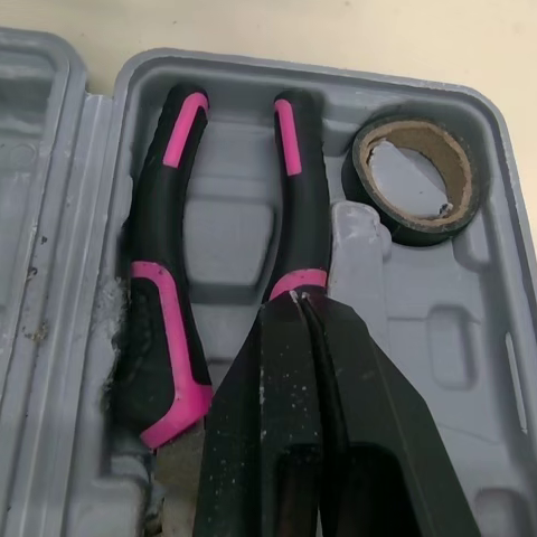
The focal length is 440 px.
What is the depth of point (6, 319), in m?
0.09
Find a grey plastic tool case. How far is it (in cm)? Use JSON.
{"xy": [24, 161], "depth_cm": 12.5}
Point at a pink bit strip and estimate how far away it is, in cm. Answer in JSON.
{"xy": [192, 397], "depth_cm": 9.7}
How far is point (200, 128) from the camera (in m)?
0.13
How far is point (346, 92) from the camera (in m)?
0.13
